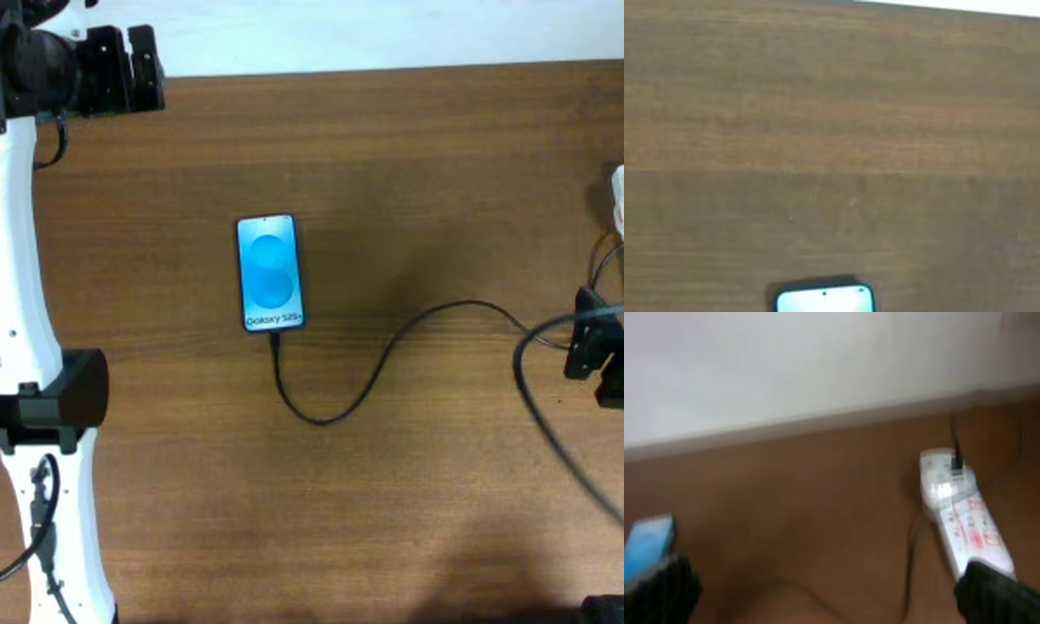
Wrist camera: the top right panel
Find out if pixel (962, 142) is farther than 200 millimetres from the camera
yes
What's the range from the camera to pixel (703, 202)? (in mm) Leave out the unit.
400
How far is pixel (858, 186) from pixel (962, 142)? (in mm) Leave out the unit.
102
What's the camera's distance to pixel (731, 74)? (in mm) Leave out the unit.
432
